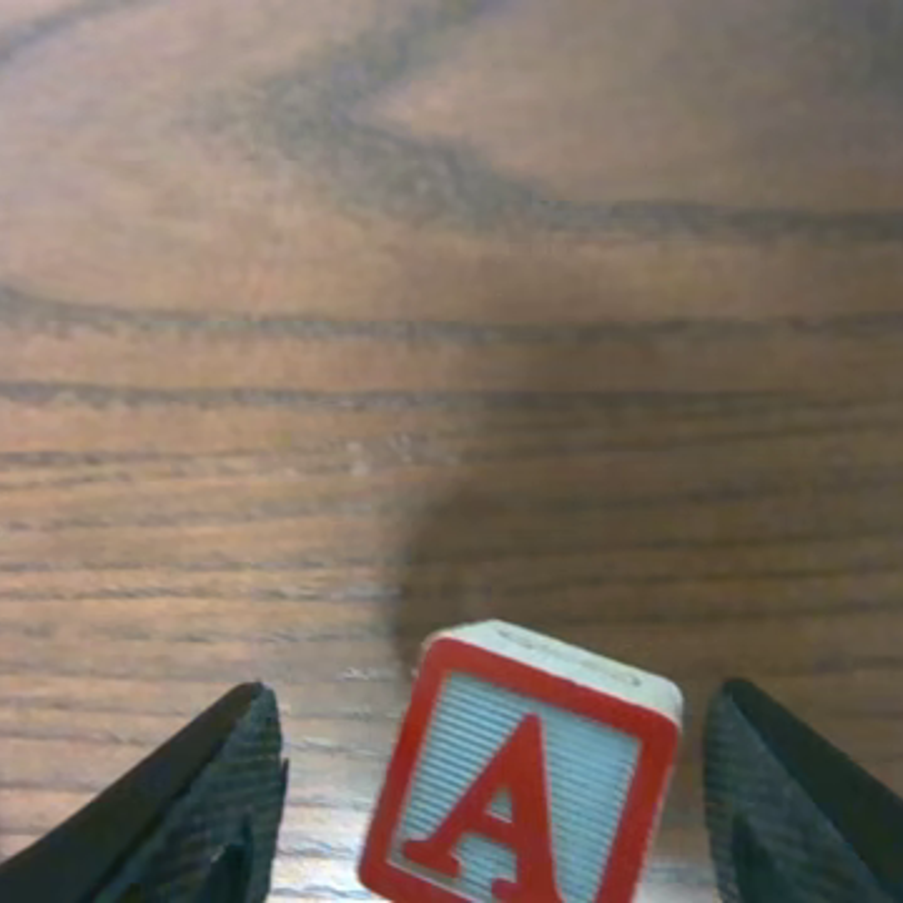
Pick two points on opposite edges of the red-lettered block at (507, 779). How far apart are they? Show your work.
True span: about 2.9 cm
Edge pixels: (398, 745), (654, 825)
Apparent span = sqrt((654 - 398)^2 + (825 - 745)^2) = 268 px
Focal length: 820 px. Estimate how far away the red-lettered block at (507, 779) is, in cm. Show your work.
Depth = focal length * true span / apparent span = 820 * 2.9 / 268 = 8.9 cm
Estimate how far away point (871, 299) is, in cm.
11.7
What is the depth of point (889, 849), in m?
0.060
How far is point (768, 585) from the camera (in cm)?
11.4
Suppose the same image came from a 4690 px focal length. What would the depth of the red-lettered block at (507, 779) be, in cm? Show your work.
Depth = focal length * true span / apparent span = 4690 * 2.9 / 268 = 50.8 cm
